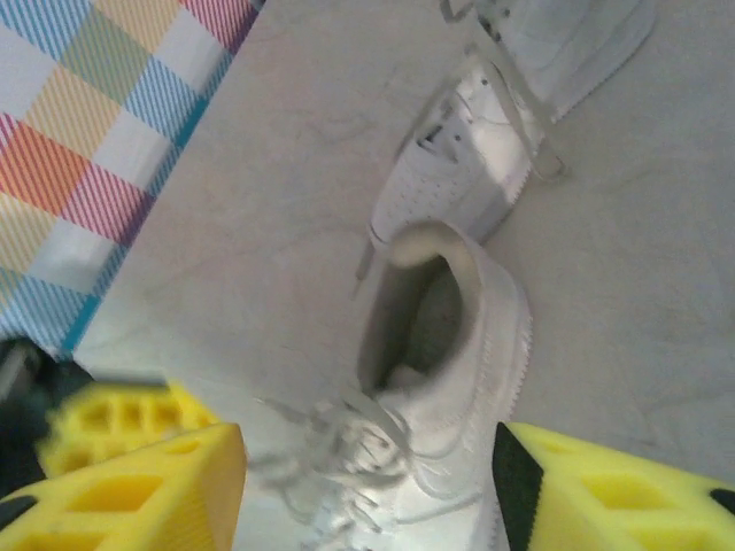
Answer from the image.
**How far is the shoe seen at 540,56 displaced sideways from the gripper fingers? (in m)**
Right by 0.110 m

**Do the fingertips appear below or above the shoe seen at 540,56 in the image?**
Below

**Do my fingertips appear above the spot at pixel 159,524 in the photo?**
Yes

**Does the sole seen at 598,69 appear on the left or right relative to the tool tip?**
Right

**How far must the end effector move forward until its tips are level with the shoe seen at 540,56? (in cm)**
24.9 cm

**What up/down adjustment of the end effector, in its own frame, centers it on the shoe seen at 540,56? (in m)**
Up by 0.073 m

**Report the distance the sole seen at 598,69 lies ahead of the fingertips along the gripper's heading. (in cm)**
29.4 cm

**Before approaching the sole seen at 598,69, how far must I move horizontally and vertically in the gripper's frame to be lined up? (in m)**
Right by 0.170 m, up by 0.064 m

